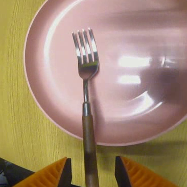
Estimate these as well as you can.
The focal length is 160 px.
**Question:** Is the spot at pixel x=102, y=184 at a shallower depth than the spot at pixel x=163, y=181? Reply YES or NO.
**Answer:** NO

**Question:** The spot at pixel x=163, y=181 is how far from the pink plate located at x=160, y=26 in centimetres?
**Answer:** 16.5

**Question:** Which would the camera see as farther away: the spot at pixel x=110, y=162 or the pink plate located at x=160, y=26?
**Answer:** spot at pixel x=110, y=162

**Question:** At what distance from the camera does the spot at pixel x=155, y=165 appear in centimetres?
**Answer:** 17.4

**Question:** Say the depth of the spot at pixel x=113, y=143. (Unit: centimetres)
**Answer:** 16.1

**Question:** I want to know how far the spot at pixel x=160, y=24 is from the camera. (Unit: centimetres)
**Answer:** 15.0

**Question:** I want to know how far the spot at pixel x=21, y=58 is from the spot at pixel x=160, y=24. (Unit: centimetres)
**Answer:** 19.4

